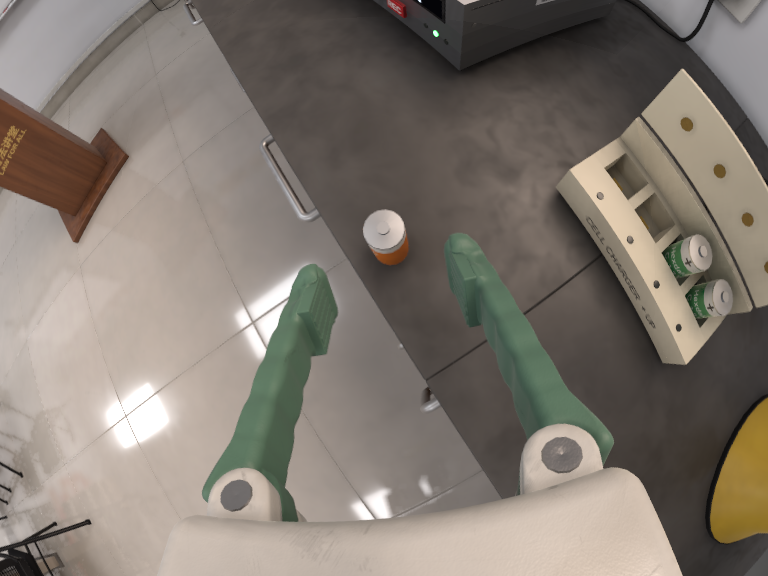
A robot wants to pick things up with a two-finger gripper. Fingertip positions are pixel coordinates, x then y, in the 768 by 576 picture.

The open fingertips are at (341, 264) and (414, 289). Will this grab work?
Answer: No

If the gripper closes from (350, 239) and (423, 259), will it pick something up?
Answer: Yes

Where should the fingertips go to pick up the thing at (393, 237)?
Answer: [[356, 254], [420, 228]]

